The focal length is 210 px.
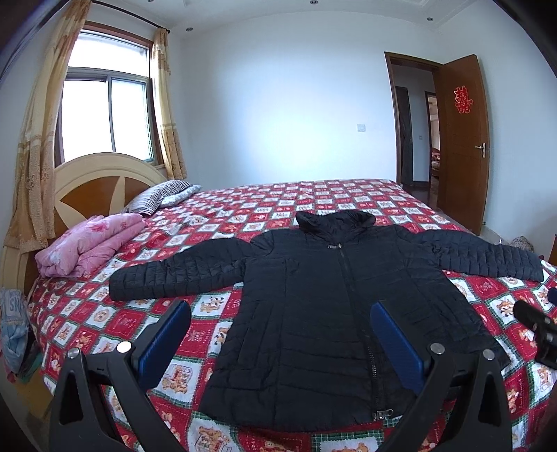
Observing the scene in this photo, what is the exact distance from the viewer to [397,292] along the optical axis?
32.1 cm

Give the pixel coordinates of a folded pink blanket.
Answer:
[86,247]

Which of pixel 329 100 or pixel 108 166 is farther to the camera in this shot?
pixel 329 100

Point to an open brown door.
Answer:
[463,139]

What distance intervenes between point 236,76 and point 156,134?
104.0cm

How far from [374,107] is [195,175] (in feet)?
6.897

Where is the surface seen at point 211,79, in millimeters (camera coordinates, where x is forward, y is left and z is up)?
(1764, 764, 1764)

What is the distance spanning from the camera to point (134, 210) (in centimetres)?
106.2

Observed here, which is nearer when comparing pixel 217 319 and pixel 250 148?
pixel 217 319

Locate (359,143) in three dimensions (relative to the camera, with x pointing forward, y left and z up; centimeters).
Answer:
(192.4, -80.3, 98.9)

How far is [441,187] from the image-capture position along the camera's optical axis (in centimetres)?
204.5

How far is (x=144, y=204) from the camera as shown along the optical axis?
1.078 meters

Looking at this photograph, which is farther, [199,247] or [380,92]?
[380,92]

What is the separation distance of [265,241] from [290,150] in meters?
1.767

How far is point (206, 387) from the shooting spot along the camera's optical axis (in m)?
0.199

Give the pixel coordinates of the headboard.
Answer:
(91, 177)

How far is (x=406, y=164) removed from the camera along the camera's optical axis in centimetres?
316.8

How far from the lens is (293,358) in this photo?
24.3cm

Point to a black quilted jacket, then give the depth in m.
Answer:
[313,295], 0.351 m

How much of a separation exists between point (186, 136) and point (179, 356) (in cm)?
243.2

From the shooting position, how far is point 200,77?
68.95 inches
